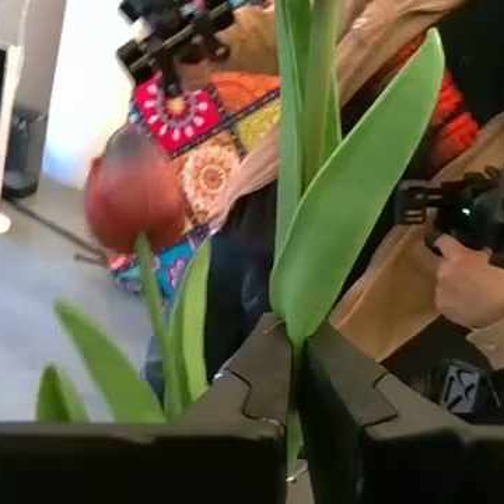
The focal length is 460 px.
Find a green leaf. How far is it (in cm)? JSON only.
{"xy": [345, 198], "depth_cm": 9.4}
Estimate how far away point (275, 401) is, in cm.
6.5
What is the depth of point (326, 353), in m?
0.080
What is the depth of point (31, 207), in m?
2.930
